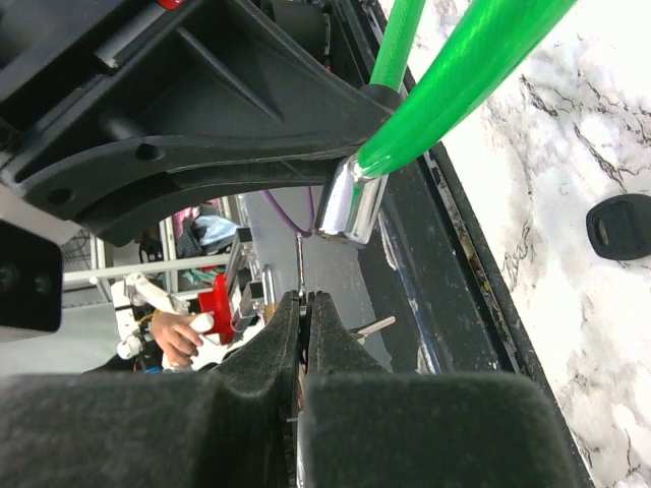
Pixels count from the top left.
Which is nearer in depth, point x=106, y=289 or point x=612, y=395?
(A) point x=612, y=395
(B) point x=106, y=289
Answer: (A) point x=612, y=395
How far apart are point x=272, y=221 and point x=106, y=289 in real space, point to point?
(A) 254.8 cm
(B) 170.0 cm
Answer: (B) 170.0 cm
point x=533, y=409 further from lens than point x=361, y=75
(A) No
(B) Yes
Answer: (A) No
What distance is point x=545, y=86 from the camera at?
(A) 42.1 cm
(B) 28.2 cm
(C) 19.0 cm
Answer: (C) 19.0 cm
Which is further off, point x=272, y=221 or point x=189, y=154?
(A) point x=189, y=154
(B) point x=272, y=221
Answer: (B) point x=272, y=221
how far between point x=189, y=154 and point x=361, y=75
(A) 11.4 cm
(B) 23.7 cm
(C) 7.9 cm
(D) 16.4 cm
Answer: (B) 23.7 cm
